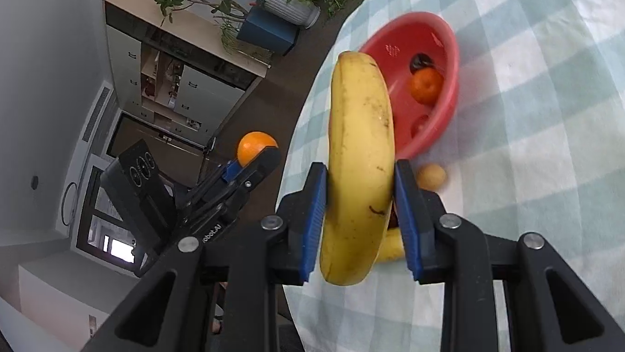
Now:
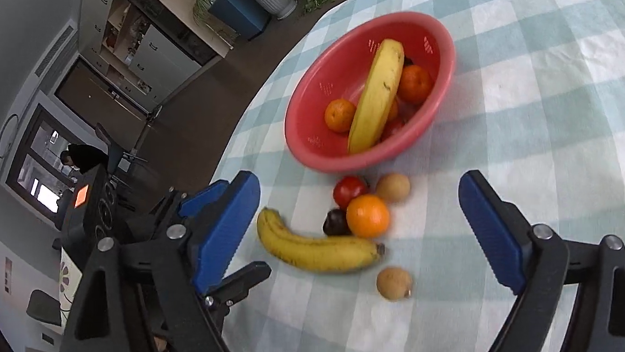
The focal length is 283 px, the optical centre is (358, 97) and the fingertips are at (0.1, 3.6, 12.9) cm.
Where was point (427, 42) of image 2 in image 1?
[435, 37]
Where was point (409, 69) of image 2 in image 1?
[416, 74]
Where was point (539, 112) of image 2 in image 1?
[548, 83]
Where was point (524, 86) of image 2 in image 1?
[531, 60]
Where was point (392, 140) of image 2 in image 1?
[419, 136]
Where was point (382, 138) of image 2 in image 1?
[412, 135]
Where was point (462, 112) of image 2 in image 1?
[480, 96]
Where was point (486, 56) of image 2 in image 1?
[493, 36]
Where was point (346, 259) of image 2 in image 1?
[399, 247]
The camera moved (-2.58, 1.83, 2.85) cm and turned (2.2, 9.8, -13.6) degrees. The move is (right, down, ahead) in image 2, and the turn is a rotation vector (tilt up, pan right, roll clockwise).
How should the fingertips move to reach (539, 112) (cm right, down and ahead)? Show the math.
Match in image 1: (548, 83)
Lens distortion: noticeable, but triangulation still works here
Without the rotation = (548, 83) rotated by (-2.2, -9.8, 13.6) degrees = (482, 130)
Disparity in x = 482 − 539 = -57 px
Pixels from centre = 482 − 358 = 124 px
Depth = (focal length × move right − pixels from centre × move ahead) / disparity = (283 × (-2.58) − 124 × 2.85) / (-57) = (-730.14 − 353.4) / (-57) = -1083.54 / (-57) = 19.0 cm
Right of the camera ≈ 14.3 cm
Down from the camera ≈ 1.2 cm
Offset = (right, down, depth) − fingertips = (14.3, 1.2, 19.0) − (0.1, 3.6, 12.9) = (14.2, -2.4, 6.1) cm
Between the fingers? no
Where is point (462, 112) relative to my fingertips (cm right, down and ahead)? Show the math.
Match in image 1: (480, 96)
Lens distortion: too large to triangulate
Depth ≈ 24.6 cm
Right of the camera ≈ 9.5 cm
Down from the camera ≈ 1.4 cm
Offset = (right, down, depth) − fingertips = (9.5, 1.4, 24.6) − (0.1, 3.6, 12.9) = (9.4, -2.2, 11.7) cm
Between the fingers? no
